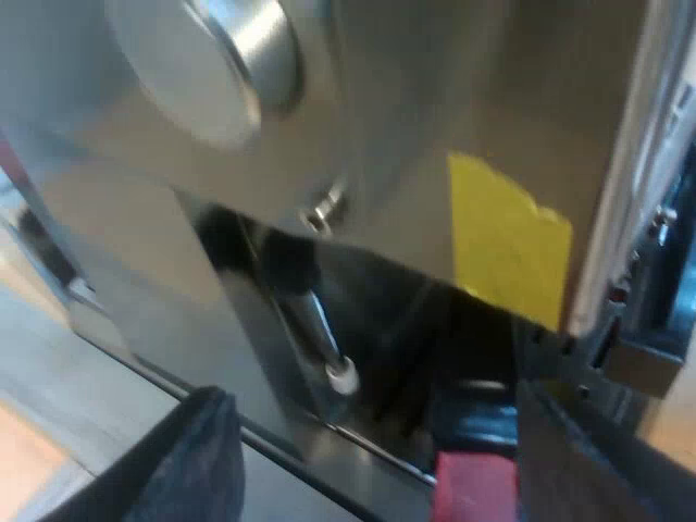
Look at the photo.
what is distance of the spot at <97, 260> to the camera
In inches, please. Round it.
11 inches
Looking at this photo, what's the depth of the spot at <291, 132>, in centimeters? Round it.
14 centimeters
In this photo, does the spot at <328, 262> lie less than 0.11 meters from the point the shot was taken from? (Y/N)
N
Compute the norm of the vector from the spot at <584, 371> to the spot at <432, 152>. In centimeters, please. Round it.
23 centimeters
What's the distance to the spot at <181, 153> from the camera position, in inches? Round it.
7 inches
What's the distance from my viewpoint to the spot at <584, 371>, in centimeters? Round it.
33 centimeters
